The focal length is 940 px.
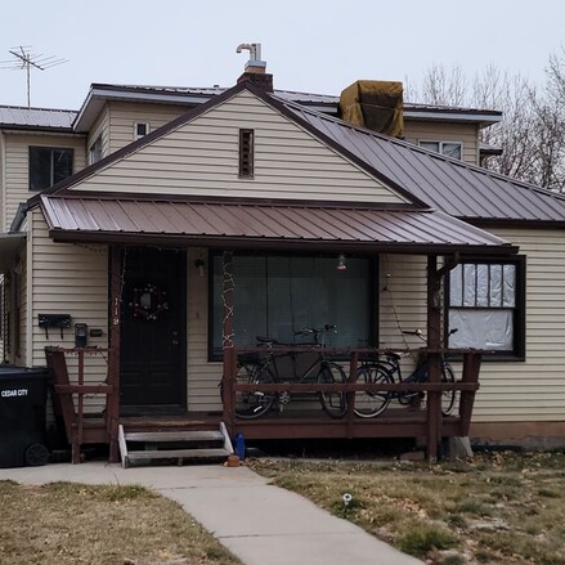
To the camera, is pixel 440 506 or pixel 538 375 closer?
pixel 440 506

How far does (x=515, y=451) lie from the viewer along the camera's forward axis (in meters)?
14.0

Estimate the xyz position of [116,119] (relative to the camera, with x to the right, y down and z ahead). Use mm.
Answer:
(-2933, -2886, 16590)

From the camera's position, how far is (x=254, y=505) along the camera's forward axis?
8.70 meters

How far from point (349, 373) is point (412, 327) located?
6.10ft

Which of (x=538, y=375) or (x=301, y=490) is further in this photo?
(x=538, y=375)

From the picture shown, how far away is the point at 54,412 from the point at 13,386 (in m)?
1.14

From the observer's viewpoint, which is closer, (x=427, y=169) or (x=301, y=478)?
(x=301, y=478)

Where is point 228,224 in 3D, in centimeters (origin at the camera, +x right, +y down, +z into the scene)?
(-70, -74, 1210)

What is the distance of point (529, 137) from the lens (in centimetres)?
3327

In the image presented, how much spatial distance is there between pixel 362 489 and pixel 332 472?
163 cm

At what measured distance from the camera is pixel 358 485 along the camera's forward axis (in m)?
9.60

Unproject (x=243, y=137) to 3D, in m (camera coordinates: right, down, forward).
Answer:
(-0.55, -2.05, 13.33)

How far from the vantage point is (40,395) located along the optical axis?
1129 centimetres

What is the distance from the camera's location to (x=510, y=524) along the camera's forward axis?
8.10m

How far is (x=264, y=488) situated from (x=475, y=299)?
20.1 ft

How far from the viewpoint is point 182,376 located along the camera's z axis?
13.0 m

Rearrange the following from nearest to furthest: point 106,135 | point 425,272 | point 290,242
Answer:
point 290,242, point 425,272, point 106,135

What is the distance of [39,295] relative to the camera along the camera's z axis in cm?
1225

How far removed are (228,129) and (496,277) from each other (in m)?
4.74

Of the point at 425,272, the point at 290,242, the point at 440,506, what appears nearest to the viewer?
the point at 440,506

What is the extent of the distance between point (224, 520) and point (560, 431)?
8157mm

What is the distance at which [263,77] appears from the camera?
1484 cm
